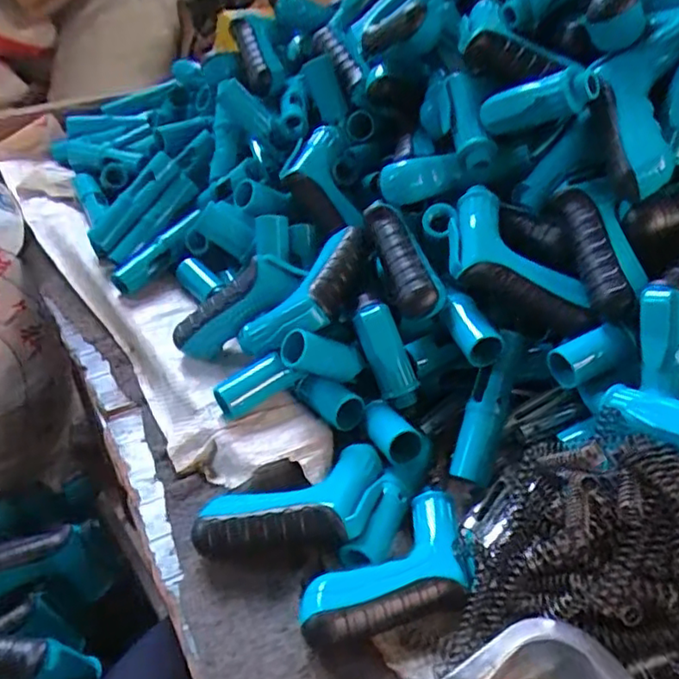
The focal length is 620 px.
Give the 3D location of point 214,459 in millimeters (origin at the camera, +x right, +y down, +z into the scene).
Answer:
(-97, 93, 478)

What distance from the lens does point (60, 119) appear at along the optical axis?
925 millimetres

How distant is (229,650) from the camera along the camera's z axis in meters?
0.382

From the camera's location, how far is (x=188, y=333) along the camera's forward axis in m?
0.531

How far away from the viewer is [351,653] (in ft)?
1.209

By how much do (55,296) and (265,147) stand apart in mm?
295

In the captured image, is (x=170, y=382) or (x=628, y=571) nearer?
(x=628, y=571)

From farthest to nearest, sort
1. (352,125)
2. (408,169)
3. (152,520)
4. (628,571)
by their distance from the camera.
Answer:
(352,125)
(408,169)
(152,520)
(628,571)

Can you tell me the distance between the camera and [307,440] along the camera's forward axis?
47.3 centimetres

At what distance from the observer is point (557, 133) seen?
48.2cm

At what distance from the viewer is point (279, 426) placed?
1.595 feet

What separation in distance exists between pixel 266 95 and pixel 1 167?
1.374ft

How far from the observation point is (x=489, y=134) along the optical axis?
19.50 inches

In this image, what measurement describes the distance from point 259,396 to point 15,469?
20.56 inches

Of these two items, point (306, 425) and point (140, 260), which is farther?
point (140, 260)

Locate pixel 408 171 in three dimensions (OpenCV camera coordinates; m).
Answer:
(0.057, -0.139, 0.511)

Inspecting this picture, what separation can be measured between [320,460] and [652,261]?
27.3cm

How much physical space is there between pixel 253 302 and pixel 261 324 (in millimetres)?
37

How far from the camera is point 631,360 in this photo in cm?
43.8

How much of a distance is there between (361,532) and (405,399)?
119mm

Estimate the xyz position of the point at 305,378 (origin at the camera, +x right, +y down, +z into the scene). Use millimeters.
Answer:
(-28, 32, 502)

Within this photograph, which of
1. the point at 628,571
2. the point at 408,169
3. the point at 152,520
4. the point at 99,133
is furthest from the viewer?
the point at 99,133
